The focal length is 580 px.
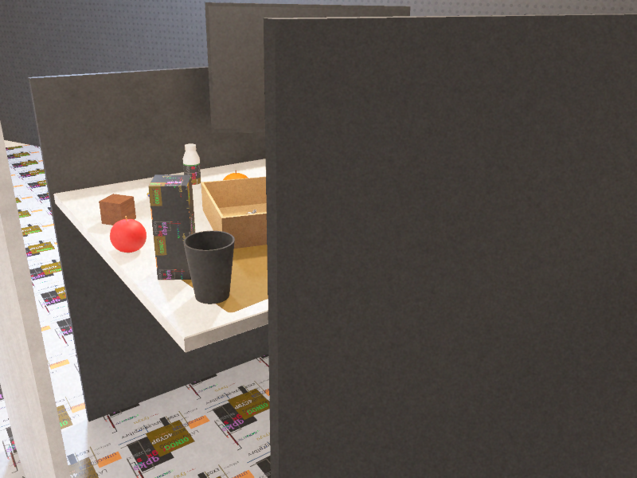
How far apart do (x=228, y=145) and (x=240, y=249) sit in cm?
67.1

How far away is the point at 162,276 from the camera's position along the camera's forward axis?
3.708 feet

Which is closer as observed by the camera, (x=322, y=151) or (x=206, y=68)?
(x=322, y=151)

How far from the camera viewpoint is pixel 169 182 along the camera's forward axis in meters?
1.081

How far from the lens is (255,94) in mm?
1695

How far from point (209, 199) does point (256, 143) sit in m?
0.584

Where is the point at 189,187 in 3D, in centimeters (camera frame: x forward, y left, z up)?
(109.8, 24.3, 9.7)

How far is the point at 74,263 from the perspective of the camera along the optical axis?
1684mm

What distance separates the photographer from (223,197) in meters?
1.493

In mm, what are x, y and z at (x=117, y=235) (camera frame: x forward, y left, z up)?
(1208, 418, 7)

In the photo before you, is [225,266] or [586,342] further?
[586,342]

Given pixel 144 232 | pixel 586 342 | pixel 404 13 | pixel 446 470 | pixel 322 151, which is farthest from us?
pixel 404 13

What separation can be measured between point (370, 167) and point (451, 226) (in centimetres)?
18.2

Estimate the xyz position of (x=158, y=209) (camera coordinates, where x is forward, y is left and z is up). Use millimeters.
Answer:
(1076, 296, 55)

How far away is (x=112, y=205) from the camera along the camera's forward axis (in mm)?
1364

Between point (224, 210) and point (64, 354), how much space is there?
1.163 m

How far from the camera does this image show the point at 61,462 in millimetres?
883

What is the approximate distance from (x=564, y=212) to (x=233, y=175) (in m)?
0.861

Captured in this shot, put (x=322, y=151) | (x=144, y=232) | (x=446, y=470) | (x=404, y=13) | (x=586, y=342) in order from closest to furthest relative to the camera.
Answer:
(x=322, y=151), (x=446, y=470), (x=586, y=342), (x=144, y=232), (x=404, y=13)

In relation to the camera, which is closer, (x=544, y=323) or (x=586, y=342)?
(x=544, y=323)

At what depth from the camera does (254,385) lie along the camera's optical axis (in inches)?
81.76

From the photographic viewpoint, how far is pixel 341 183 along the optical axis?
63.2cm

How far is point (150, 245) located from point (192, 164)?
15.49 inches
